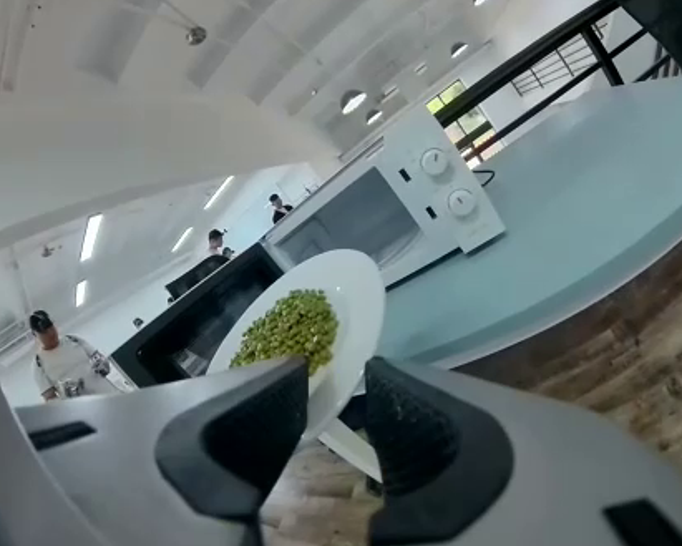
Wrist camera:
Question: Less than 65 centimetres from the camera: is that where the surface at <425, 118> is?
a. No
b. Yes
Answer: b.

